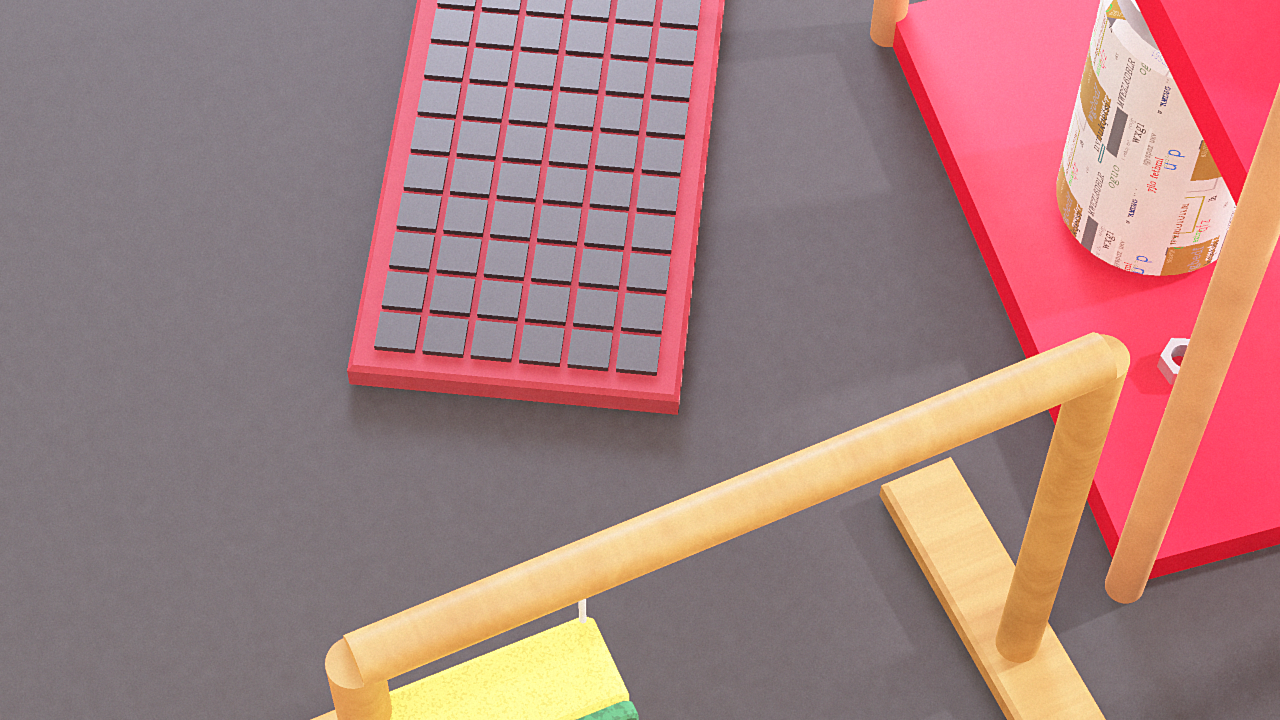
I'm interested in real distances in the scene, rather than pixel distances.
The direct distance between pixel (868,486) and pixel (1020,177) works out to 150mm.
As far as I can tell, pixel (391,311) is 1041mm from the camera.
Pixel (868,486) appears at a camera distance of 1017mm.
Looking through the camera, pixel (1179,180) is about 985mm away.
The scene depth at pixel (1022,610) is 931mm.
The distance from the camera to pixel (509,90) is 1097mm.
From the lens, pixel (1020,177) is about 1072mm away.
